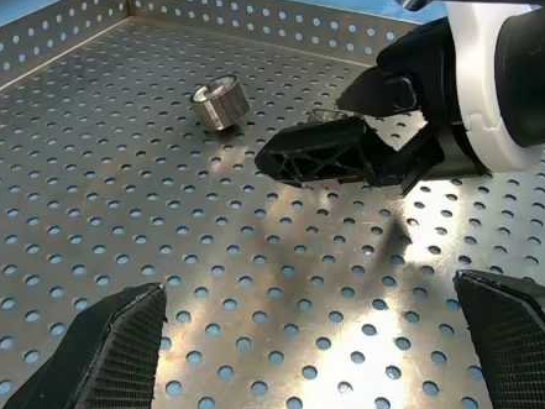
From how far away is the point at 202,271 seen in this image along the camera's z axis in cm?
25.8

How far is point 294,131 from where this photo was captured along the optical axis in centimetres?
24.8

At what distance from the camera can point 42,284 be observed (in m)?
0.249

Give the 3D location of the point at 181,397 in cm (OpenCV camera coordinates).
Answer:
(-3.9, 8.4, 20.6)

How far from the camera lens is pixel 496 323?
88mm

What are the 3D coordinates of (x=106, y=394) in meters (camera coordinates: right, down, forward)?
(-0.025, 0.028, 0.070)

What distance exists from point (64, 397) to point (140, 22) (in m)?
0.461

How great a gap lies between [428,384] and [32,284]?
0.201 metres

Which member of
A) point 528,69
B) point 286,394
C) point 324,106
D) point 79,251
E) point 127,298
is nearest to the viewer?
point 127,298

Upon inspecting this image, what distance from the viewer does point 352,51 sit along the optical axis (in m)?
0.423

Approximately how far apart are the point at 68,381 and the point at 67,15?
428 mm

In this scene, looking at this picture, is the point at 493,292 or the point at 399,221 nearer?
the point at 493,292

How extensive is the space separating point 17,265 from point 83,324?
0.210 metres

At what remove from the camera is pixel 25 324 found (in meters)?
0.232

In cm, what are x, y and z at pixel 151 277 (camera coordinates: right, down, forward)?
(-6.4, 3.8, 25.4)

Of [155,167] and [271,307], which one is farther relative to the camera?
[155,167]

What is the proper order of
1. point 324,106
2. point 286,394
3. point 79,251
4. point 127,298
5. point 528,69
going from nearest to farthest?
point 127,298 < point 528,69 < point 286,394 < point 79,251 < point 324,106

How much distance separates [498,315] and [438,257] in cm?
18.4

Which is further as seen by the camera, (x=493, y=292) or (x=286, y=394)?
(x=286, y=394)

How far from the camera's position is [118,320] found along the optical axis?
0.079m

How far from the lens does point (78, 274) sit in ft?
0.835

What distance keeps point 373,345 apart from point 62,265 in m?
0.168

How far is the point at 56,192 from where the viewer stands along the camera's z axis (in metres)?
0.300
